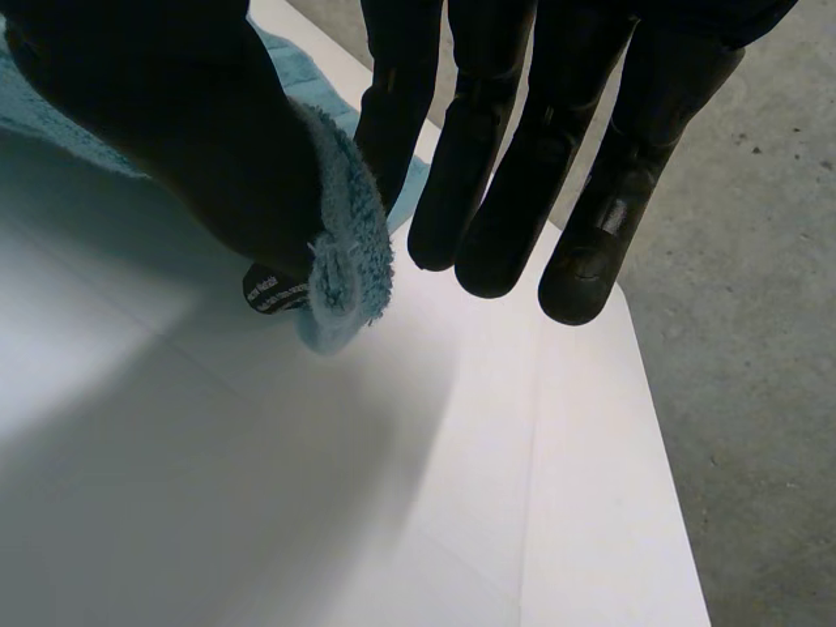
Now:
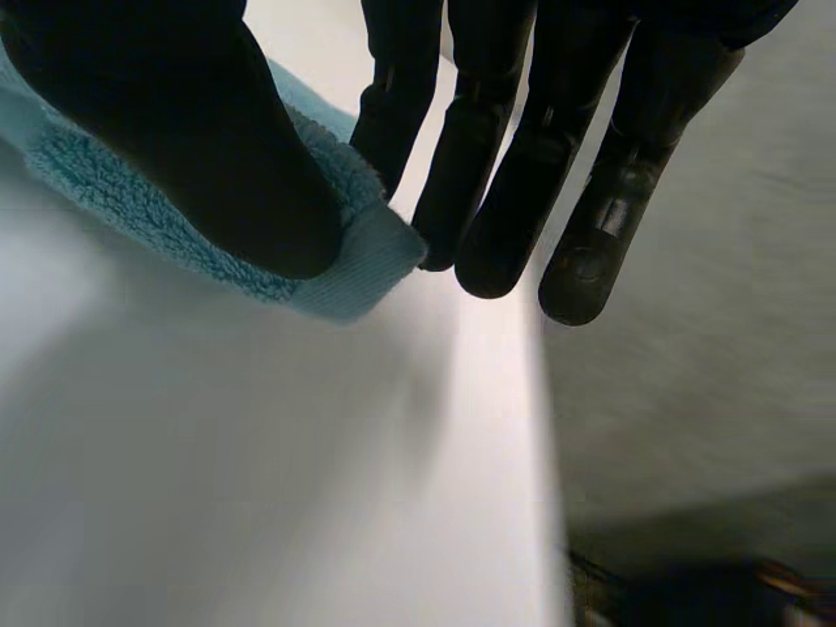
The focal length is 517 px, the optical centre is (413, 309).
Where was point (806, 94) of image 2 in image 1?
out of view
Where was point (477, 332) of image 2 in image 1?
[651, 538]
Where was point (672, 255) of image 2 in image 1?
[778, 419]
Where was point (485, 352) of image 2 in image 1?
[660, 559]
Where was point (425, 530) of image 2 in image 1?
out of view
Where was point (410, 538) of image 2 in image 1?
out of view
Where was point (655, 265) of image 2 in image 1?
[759, 428]
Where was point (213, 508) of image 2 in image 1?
out of view
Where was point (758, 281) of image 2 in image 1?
out of view
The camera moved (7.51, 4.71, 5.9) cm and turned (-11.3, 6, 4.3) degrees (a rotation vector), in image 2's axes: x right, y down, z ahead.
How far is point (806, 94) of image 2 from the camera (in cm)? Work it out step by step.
In image 1: out of view, so can't triangulate
Estimated depth ≈ 55.8 cm
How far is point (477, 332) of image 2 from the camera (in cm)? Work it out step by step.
In image 1: (651, 538)
Lens distortion: small
Corrected for the turn = (651, 538) rotated by (11.3, -6, -4.3) degrees = (587, 404)
Shift in x = 587 − 477 = 110 px
Pixels from centre = 587 − 413 = 174 px
Depth = (focal length × move right − pixels from centre × move ahead) / shift = (517 × 7.51 − 174 × 5.9) / 110 = (3882.67 − 1026.6) / 110 = 2856.07 / 110 = 26.0 cm
